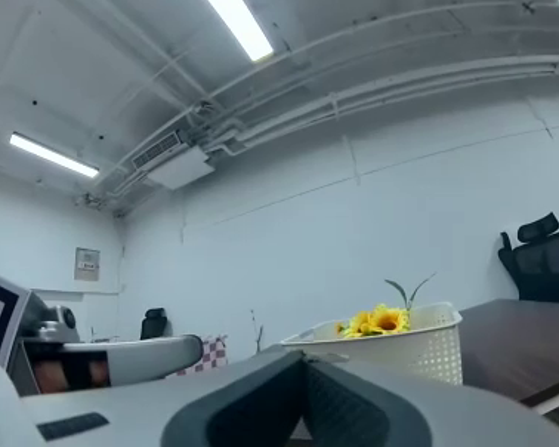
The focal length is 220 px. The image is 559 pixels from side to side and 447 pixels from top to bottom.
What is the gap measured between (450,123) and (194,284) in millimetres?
3725

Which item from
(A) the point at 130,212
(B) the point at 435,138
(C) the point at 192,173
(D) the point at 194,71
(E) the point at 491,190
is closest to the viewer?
(E) the point at 491,190

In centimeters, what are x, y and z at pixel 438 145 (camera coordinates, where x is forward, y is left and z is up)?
(196.2, -165.4, 85.5)

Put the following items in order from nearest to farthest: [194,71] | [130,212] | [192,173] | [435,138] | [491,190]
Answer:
[491,190]
[435,138]
[194,71]
[192,173]
[130,212]

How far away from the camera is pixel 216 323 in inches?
102.56

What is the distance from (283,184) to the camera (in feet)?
8.79

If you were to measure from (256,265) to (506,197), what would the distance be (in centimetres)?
275.4

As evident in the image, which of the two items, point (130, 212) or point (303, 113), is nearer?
point (303, 113)

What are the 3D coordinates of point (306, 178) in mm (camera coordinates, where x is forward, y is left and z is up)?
(2560, -313, 528)

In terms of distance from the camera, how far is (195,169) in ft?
9.60

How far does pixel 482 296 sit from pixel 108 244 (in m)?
5.52

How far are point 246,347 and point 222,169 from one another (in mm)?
2407

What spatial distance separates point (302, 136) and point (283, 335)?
7.750ft

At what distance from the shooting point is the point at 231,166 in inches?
123.88

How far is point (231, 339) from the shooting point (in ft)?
8.08

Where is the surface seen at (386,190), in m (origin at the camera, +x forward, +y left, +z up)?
(2.107, -1.084, 0.353)

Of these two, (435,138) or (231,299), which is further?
(231,299)

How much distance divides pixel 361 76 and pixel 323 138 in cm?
94.8

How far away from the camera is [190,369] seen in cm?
137.3

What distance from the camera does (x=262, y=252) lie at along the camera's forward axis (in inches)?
100.98

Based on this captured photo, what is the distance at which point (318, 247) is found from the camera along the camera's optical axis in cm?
228.0

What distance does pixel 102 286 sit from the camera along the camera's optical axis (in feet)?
11.06

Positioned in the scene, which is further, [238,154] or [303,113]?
[238,154]
